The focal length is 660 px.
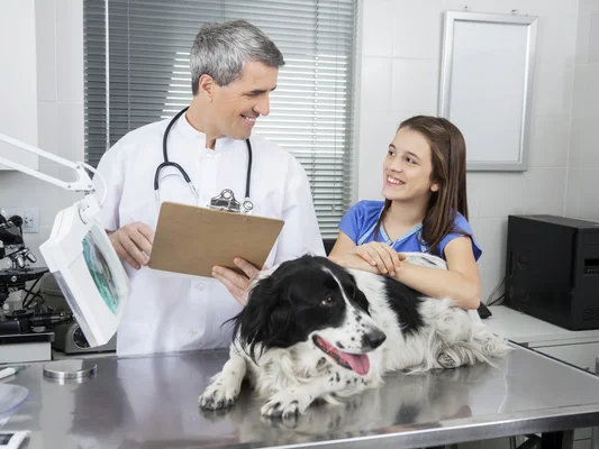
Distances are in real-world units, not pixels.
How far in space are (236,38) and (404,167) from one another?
55 centimetres

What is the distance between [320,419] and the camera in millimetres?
1190

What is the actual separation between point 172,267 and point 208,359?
0.25 metres

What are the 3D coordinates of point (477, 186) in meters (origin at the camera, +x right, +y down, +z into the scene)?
(0.90, -0.19, 3.34)

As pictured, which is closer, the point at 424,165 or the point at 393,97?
the point at 424,165

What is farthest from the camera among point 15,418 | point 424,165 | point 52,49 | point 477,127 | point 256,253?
point 477,127

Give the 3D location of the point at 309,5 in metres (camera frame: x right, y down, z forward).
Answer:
(0.05, -1.06, 3.17)

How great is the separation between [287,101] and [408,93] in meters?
0.59

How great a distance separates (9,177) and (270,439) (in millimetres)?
2106

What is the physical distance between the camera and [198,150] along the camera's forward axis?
5.94ft

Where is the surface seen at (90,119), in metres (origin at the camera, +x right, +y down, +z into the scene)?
(-0.94, -0.47, 2.93)

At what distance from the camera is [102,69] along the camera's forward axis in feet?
9.57

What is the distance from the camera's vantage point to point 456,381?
1424 millimetres

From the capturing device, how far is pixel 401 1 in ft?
10.2

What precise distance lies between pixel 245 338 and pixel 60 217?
1.46 ft

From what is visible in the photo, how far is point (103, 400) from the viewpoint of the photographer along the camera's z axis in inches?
50.7

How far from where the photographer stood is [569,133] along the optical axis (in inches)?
136

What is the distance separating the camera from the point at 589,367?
2895 mm

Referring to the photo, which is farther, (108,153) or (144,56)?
(144,56)

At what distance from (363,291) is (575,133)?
2.45 metres

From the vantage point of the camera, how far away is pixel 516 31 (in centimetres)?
330

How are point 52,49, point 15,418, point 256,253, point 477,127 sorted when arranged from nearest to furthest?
point 15,418, point 256,253, point 52,49, point 477,127
